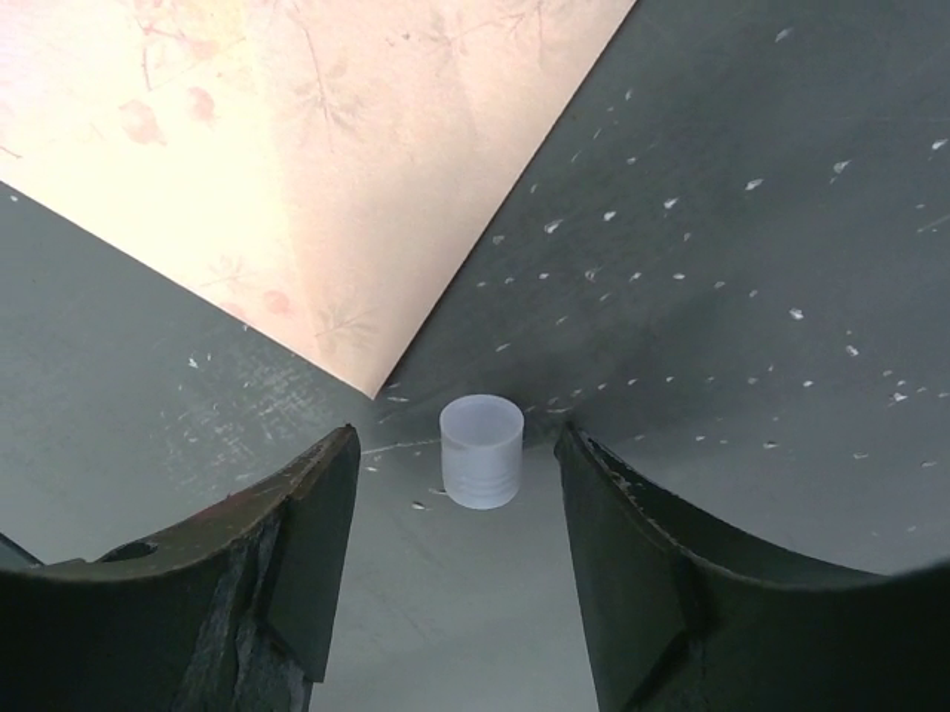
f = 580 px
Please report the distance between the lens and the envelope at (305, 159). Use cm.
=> 12.0 cm.
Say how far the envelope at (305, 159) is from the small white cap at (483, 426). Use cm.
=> 7.1 cm.
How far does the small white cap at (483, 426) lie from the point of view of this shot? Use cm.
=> 13.8 cm.
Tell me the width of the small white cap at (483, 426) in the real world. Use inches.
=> 0.8 in.
